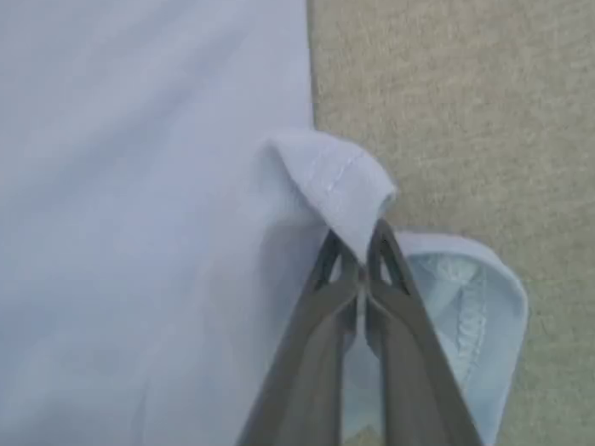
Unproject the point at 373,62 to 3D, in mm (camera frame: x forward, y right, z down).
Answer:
(122, 23, -49)

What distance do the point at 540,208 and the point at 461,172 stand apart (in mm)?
23

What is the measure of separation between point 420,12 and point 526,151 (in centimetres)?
5.3

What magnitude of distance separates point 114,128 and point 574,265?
14.9cm

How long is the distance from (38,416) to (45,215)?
67 millimetres

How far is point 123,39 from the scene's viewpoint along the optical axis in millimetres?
153

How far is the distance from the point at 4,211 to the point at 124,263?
0.177ft

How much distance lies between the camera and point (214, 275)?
13.2 centimetres

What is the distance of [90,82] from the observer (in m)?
0.156

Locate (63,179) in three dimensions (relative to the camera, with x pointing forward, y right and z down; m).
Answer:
(0.155, -0.082, -0.016)

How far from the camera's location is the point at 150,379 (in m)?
0.141

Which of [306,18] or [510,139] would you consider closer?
[510,139]

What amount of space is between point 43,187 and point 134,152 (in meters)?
0.037

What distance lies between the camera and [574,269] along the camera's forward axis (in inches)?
4.03

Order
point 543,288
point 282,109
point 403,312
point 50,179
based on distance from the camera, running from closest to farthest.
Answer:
1. point 403,312
2. point 543,288
3. point 282,109
4. point 50,179

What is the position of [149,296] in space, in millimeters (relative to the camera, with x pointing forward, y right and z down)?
(144, -47, 24)

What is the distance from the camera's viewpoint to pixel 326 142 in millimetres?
111

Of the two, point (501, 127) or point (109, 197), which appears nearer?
point (501, 127)

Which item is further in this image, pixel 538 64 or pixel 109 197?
pixel 109 197

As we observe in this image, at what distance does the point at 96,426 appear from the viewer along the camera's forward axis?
0.479 ft

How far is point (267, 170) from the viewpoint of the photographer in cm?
12.5

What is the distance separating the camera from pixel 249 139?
0.134 meters

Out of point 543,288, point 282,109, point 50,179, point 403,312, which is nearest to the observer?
point 403,312
